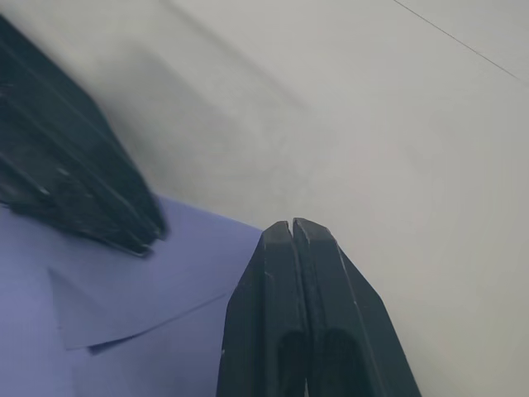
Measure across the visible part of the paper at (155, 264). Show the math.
Real size ≈ 6.1 cm
Opposite edges: (54, 302), (255, 228)
Apparent size = √((255 - 54)² + (302 - 228)²) = 214 px
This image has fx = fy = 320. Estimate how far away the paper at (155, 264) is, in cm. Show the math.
Distance = focal length · real size / apparent size = 320 · 6.1 / 214 = 9.1 cm
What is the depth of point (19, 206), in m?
0.075
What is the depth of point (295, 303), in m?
0.061
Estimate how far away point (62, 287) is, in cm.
8.8
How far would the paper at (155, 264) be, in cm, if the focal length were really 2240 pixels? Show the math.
Distance = focal length · real size / apparent size = 2240 · 6.1 / 214 = 63.9 cm
